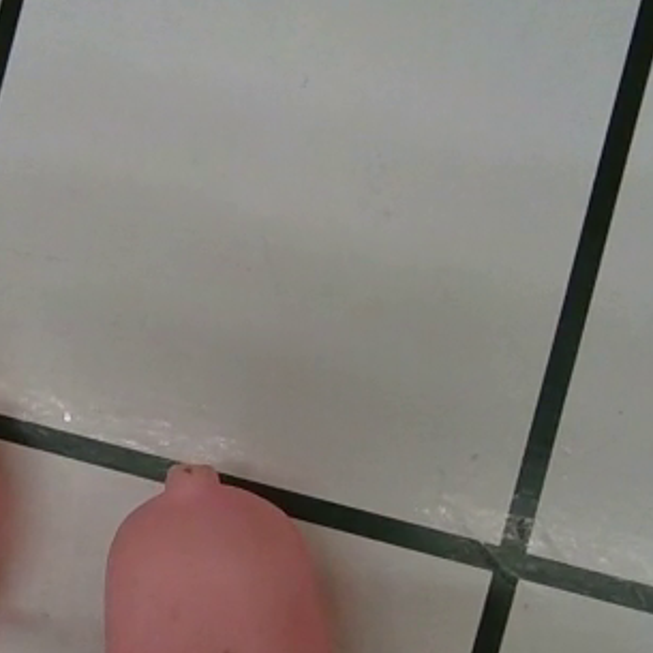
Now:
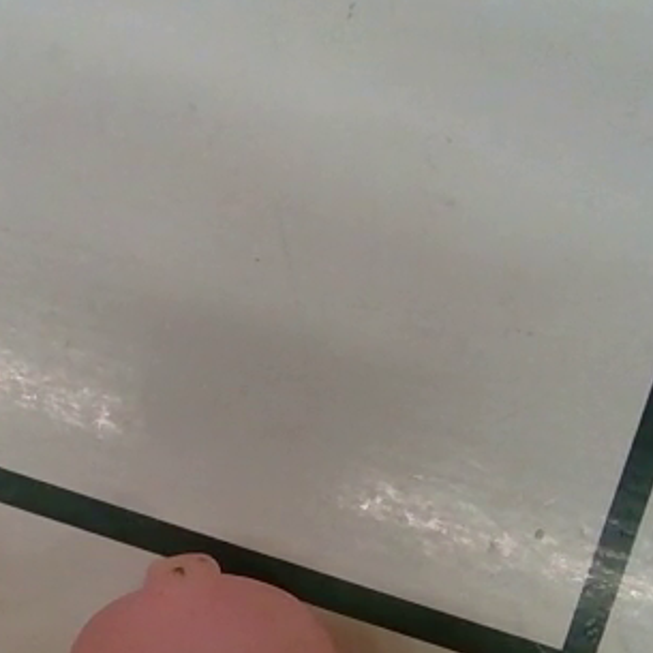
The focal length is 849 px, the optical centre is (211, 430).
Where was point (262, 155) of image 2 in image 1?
[246, 192]
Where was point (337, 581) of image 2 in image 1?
[322, 501]
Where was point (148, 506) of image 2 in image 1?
[179, 454]
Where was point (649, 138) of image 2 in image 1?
[535, 153]
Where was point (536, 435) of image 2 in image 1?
[466, 382]
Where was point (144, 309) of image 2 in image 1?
[168, 310]
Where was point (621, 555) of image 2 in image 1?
[540, 470]
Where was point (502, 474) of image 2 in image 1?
[442, 413]
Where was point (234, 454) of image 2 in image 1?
[240, 412]
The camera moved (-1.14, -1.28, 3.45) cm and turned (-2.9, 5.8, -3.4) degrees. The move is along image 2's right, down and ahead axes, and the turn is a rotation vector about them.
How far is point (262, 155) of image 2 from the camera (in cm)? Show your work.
Same point in image 1: (246, 192)
Lens distortion: small
With the camera's turn undone = (246, 192) rotated by (2.9, -5.8, 3.4) degrees = (175, 145)
Parallax in x = 175 - 262 = -87 px
Pixels from centre = 175 - 211 = -36 px
Depth = (focal length * move right - pixels from centre * move ahead) / parallax = (849 * (-1.14) - (-36) * 3.45) / (-87) = (-967.86 - (-124.2)) / (-87) = -843.66 / (-87) = 9.7 cm
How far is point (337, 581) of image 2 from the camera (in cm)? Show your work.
Same point in image 1: (322, 501)
Lens distortion: small
With the camera's turn undone = (322, 501) rotated by (2.9, -5.8, 3.4) degrees = (232, 461)
Parallax in y = 461 - 581 = -120 px
Pixels from centre = 461 - 430 = 31 px
Depth = (focal length * move down - pixels from centre * move ahead) / parallax = (849 * (-1.28) - 31 * 3.45) / (-120) = (-1086.72 - 106.95) / (-120) = -1193.67 / (-120) = 9.9 cm
